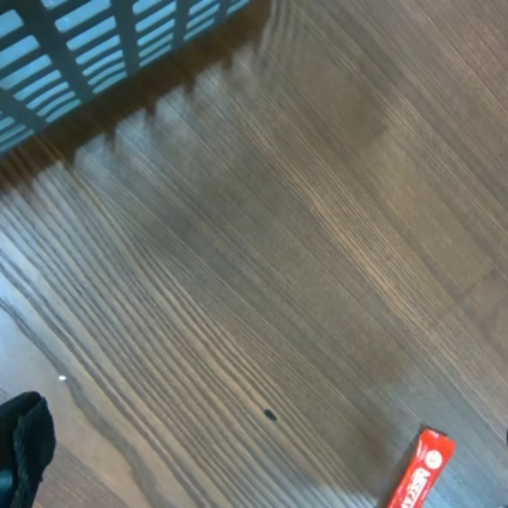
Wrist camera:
In this camera frame, the fingers aim at the red snack packet once they move down.
The photo places the red snack packet at a depth of 41.6 centimeters.
To line up with the red snack packet, the gripper must shift right.
